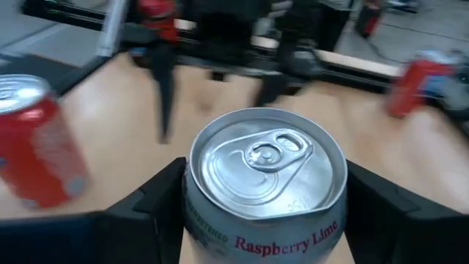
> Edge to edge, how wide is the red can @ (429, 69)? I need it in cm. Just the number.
5.1
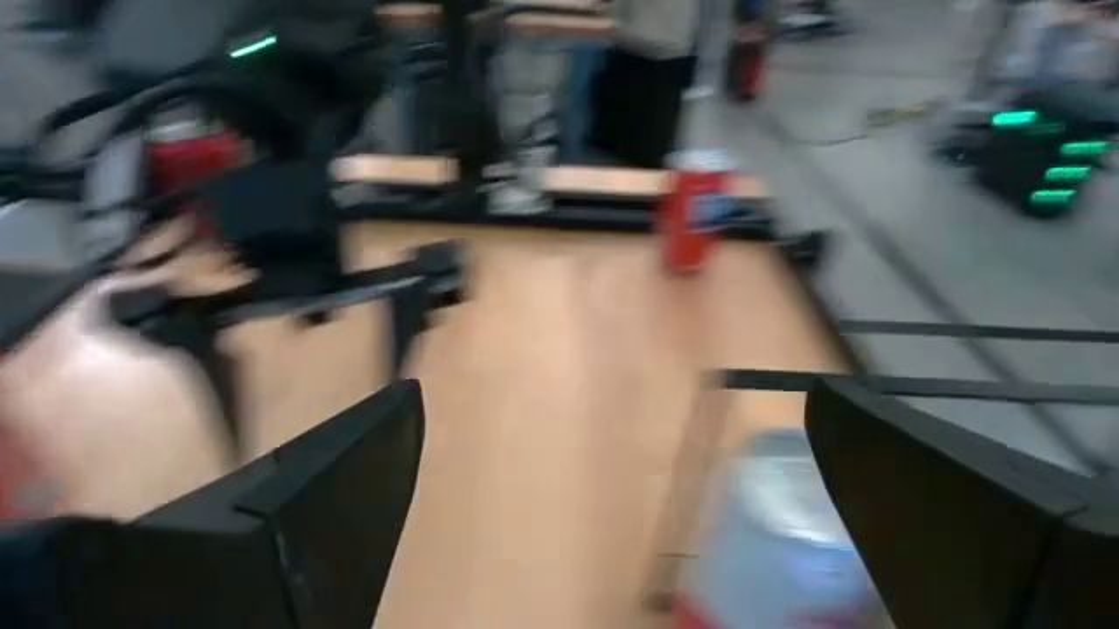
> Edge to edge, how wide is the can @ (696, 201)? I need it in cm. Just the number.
7.0
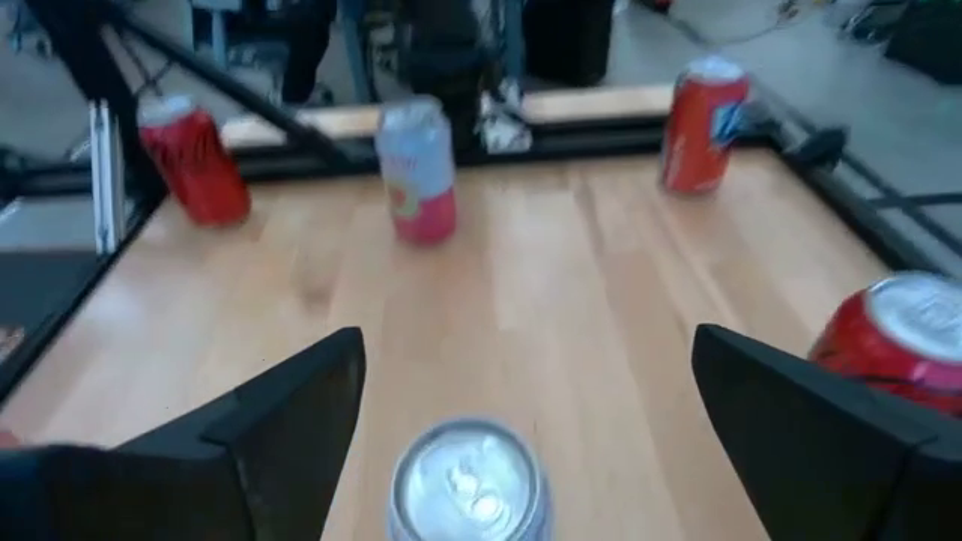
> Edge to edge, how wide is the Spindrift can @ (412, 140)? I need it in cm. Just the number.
6.3
